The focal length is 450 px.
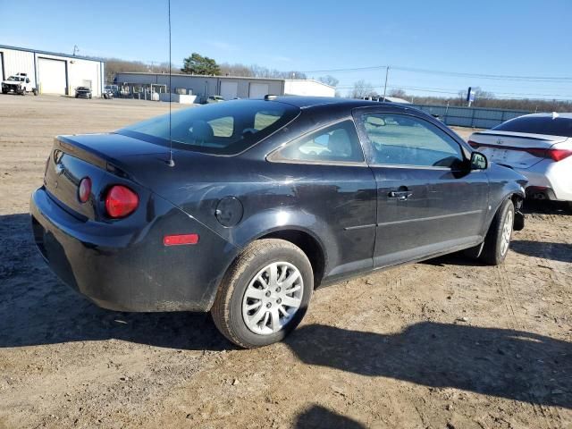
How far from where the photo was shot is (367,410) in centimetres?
247

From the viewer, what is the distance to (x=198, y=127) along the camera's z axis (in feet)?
10.7

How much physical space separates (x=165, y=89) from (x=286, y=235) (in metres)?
81.0

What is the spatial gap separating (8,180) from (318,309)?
575cm

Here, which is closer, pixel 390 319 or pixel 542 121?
pixel 390 319

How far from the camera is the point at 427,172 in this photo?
12.4ft

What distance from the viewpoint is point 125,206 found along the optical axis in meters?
2.42

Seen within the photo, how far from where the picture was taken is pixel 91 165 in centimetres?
262

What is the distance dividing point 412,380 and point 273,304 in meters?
0.98

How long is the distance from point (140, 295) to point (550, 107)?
219ft

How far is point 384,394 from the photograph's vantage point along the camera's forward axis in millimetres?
2611

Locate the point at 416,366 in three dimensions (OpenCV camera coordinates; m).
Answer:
(0.84, 0.98, 2.90)

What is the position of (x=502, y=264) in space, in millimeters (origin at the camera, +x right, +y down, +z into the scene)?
(2384, 556, 4957)

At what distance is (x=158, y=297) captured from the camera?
2.55 m

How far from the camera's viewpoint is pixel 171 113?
3.45 meters

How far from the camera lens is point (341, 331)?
3.28m

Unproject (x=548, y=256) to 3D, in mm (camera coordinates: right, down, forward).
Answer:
(3127, 495, 5371)

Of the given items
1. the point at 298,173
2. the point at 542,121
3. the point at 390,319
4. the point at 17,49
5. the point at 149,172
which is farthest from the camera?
the point at 17,49

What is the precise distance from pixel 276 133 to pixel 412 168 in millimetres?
1303

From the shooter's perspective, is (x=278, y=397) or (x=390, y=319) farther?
(x=390, y=319)

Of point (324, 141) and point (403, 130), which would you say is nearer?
point (324, 141)

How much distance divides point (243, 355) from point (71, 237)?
128cm

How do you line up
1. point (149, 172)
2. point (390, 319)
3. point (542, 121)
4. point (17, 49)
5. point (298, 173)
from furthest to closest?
point (17, 49)
point (542, 121)
point (390, 319)
point (298, 173)
point (149, 172)
